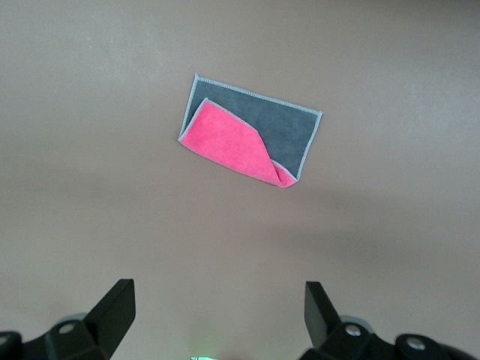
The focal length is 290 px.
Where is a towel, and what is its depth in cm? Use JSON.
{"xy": [259, 135], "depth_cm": 54.6}
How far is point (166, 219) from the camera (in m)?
0.589
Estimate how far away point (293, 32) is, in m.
0.509
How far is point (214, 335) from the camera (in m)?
0.650
